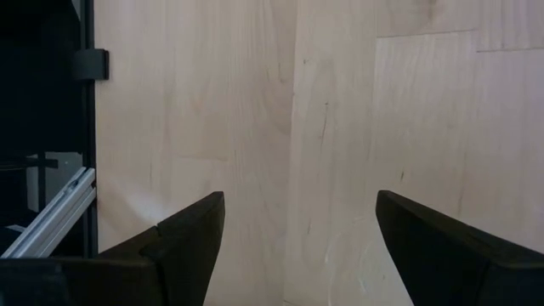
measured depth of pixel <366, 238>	15.9 cm
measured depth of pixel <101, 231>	25.2 cm
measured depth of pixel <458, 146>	13.8 cm
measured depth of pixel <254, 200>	18.7 cm
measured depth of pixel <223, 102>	19.1 cm
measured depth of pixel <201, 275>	8.2 cm
